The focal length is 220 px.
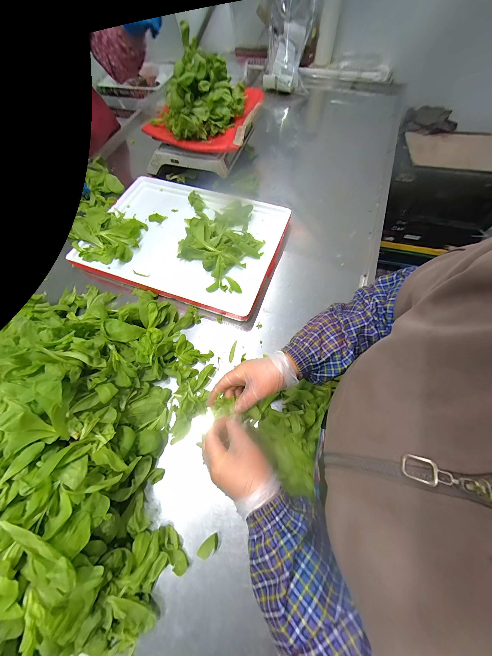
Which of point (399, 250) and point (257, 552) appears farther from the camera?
point (399, 250)

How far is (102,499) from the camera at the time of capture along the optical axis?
323mm

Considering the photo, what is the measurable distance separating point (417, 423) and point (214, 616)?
0.45m

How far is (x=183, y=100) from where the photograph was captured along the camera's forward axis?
2.146 ft

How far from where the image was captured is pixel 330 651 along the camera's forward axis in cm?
20.4

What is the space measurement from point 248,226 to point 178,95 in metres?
0.46

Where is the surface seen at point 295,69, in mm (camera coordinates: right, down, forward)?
(229, -1191, 1001)

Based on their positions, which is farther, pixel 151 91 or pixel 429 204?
pixel 151 91

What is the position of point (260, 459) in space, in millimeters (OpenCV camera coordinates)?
(19, 171, 285)

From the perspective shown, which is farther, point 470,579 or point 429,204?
point 429,204

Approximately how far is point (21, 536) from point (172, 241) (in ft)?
2.05

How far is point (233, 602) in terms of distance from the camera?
1.131 ft

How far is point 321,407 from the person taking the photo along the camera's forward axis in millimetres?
417

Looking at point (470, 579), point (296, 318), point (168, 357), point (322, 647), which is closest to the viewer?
point (470, 579)

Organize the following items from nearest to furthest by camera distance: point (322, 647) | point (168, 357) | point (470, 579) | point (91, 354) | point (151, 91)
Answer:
point (470, 579)
point (322, 647)
point (91, 354)
point (168, 357)
point (151, 91)

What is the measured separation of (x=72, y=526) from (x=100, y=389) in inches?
7.26

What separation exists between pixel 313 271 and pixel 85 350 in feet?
1.80

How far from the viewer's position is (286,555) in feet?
0.73

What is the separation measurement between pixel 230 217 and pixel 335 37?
223.6cm

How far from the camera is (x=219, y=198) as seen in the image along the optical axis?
0.69m

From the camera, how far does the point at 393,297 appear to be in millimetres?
315

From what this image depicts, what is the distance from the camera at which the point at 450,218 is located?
112.7cm

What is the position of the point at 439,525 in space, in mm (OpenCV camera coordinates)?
(128, 131, 145)
